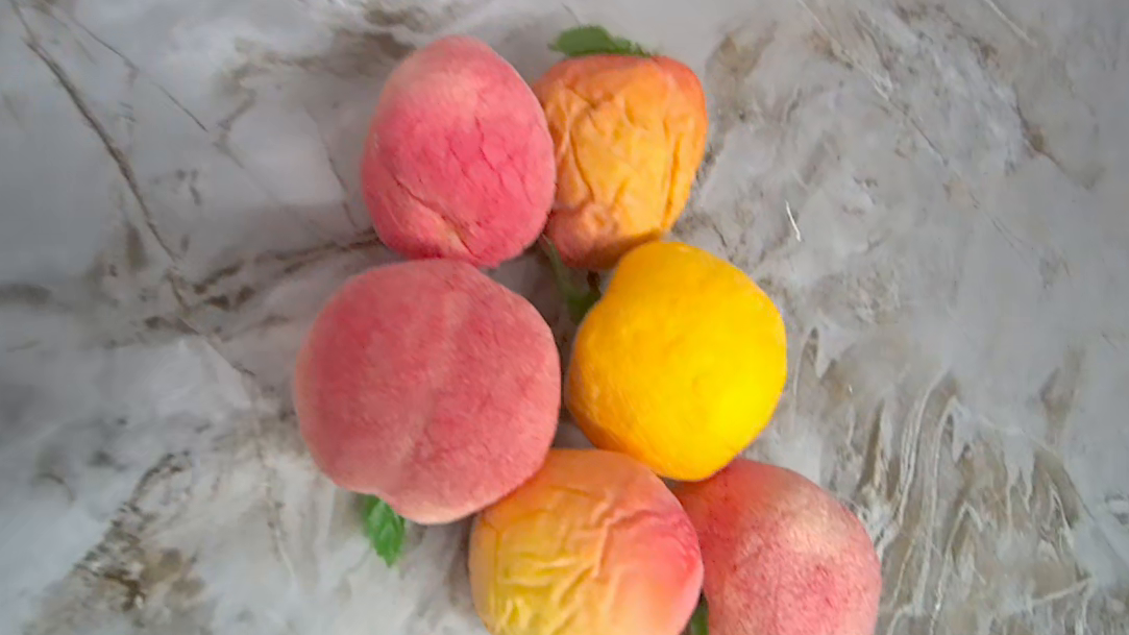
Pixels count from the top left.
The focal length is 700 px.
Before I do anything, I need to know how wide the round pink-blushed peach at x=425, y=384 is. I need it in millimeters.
~69 millimeters.
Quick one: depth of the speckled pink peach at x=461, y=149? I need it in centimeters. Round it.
~19 centimeters.
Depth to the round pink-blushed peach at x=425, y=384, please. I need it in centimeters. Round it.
~17 centimeters.
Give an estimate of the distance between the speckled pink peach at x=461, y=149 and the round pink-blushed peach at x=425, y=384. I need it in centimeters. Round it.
~6 centimeters.
